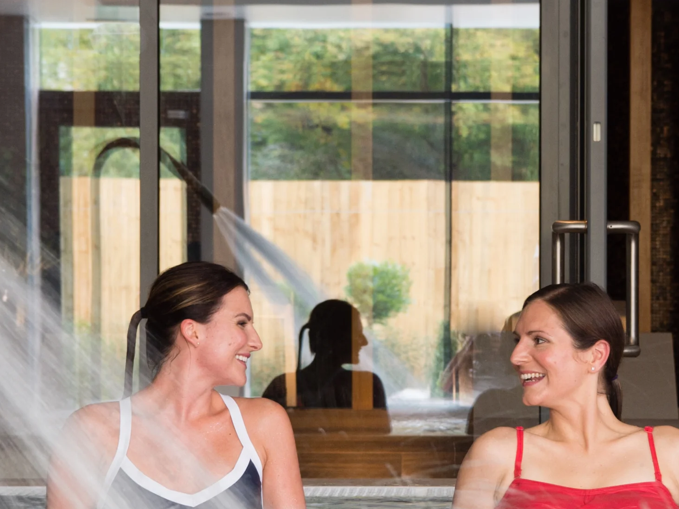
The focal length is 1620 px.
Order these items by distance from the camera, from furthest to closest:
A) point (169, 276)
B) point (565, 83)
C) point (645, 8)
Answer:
point (645, 8) → point (565, 83) → point (169, 276)

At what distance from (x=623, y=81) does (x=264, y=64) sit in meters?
5.29

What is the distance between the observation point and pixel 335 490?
3.21 m

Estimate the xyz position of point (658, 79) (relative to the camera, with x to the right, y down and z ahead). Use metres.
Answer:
(2.01, -1.10, 10.14)

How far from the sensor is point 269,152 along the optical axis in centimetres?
497

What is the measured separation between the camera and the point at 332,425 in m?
5.06

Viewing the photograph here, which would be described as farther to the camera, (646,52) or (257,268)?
(646,52)

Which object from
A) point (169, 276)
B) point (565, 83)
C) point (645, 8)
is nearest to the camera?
point (169, 276)

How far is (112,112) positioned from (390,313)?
1039 mm

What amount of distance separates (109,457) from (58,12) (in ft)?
7.23

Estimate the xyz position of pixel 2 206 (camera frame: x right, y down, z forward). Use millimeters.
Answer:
(-1016, -143, 4949)

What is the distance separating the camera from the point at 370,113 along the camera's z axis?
4.95 meters

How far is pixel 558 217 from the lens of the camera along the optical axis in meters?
4.81

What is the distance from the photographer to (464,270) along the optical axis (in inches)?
194

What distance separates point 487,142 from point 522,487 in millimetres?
1829

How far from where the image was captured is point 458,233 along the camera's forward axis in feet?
16.1

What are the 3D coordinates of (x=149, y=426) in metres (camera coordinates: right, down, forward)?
(-0.37, 0.33, 3.13)

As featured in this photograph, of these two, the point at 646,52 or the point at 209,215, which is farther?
the point at 646,52

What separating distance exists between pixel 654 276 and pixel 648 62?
86.9 inches

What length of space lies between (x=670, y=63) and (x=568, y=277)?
5844 mm

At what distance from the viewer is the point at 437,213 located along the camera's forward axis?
16.2 feet

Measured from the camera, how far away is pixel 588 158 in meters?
4.54

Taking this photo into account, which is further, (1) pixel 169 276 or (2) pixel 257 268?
(2) pixel 257 268
